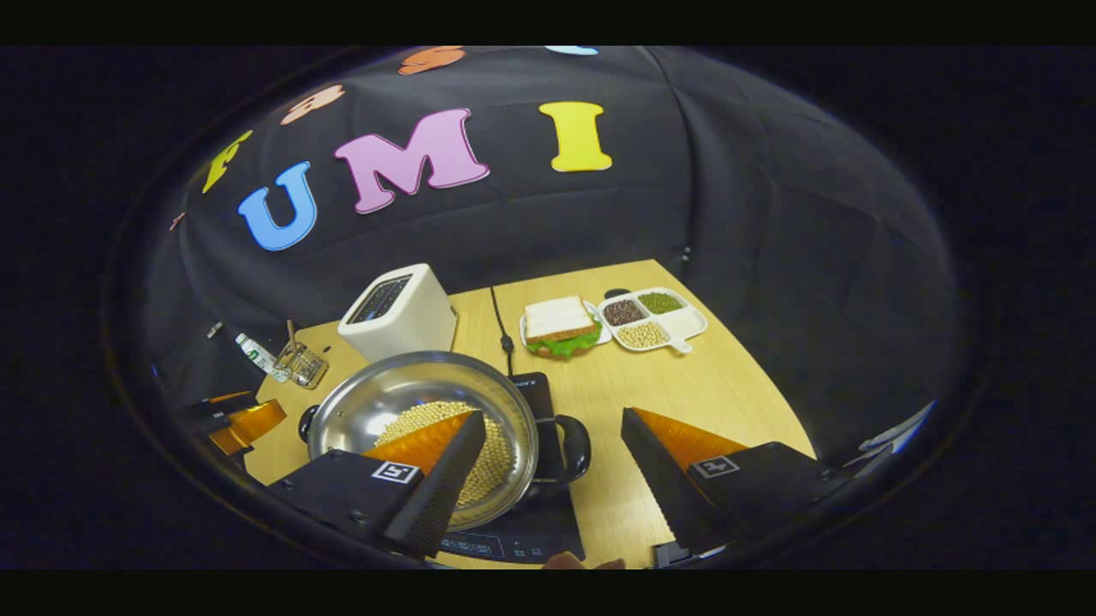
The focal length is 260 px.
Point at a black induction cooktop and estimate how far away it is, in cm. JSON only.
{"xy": [545, 516], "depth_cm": 17.4}
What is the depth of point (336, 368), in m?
0.451
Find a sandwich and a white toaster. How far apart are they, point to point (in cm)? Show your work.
Sandwich: at (561, 323), depth ≈ 36.5 cm
White toaster: at (397, 322), depth ≈ 28.5 cm
Gap across the image ≈ 20.7 cm
Depth gap = 36.5 − 28.5 = 8.0 cm
Straight-line distance = √(gap across the image² + depth gap²) = √(20.7² + 8.0²) = 22.2 cm
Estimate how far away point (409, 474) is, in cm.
6.5
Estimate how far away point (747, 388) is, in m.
0.259
